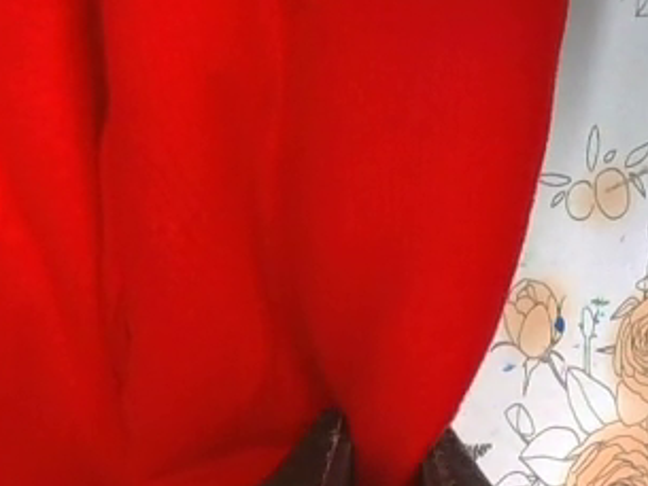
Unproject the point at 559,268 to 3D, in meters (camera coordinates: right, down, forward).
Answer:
(0.058, 0.006, 0.201)

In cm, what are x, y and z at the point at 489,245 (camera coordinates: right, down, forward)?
(2.7, 0.0, 13.5)

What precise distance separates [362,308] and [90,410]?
0.180 ft

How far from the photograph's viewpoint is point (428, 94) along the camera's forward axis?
140mm

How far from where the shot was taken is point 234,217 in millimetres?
150

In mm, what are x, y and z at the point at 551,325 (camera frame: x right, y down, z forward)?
(56, 20, 200)

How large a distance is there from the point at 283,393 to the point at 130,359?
2.8 centimetres

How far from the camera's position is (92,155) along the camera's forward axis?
0.154 meters

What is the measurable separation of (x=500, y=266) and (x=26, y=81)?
8.8 cm

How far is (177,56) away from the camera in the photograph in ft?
0.487

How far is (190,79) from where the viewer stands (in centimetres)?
14.8

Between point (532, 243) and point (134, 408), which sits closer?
point (134, 408)

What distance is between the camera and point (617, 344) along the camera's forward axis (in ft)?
0.680

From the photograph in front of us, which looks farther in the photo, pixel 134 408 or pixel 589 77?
pixel 589 77

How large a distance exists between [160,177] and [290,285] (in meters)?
0.029

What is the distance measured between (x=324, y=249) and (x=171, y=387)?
0.125 ft

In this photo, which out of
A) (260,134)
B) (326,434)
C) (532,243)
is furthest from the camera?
(532,243)

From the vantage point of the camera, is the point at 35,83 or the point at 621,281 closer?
the point at 35,83

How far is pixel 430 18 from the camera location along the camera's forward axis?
140 mm

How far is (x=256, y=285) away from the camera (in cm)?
15.0

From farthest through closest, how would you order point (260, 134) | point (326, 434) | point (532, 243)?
1. point (532, 243)
2. point (260, 134)
3. point (326, 434)

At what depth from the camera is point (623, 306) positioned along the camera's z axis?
20.8cm
